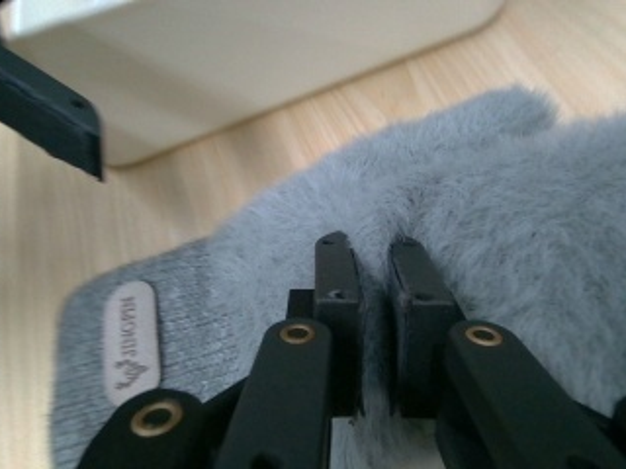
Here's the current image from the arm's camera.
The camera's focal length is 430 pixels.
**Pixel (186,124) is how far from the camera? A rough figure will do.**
0.23 meters

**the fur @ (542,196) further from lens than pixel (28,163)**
no

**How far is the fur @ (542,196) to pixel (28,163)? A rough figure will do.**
0.28 meters

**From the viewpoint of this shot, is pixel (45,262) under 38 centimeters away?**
yes

